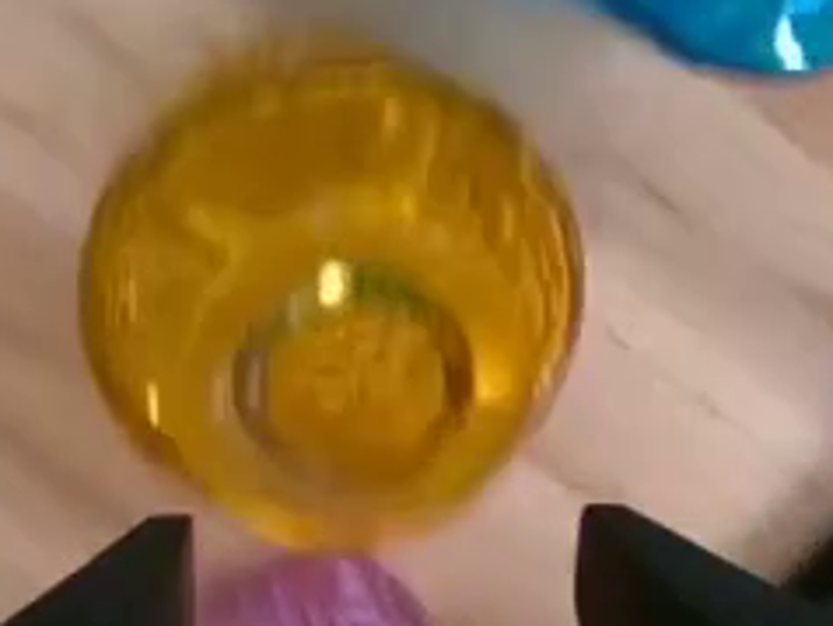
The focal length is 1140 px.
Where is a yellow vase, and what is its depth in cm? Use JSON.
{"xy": [334, 271], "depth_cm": 13.9}
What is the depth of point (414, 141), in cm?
14.5
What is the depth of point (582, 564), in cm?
10.6
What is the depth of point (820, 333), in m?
0.255
